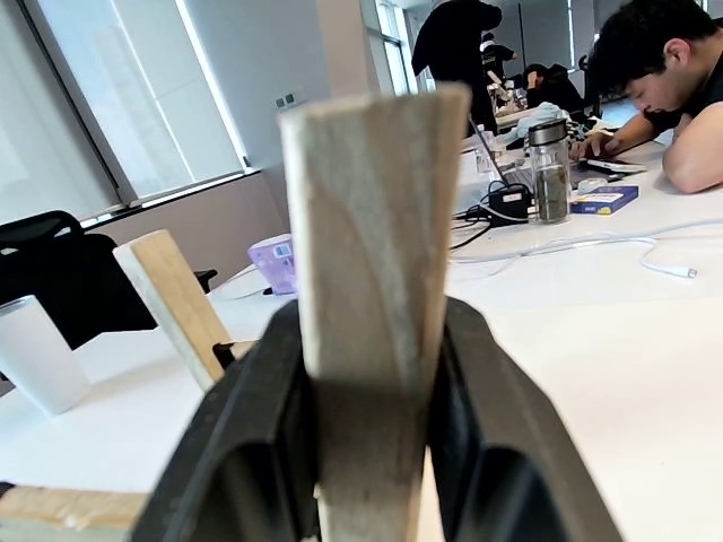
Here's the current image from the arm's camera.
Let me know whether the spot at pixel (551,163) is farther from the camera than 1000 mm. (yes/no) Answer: No.
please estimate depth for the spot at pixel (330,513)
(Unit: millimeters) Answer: I'd say 76 mm.
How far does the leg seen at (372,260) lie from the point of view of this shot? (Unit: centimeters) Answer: 5.5 cm or so.
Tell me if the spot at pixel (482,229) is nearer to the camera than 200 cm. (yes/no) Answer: Yes.
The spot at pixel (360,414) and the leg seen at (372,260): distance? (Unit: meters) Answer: Just about 0.030 m.
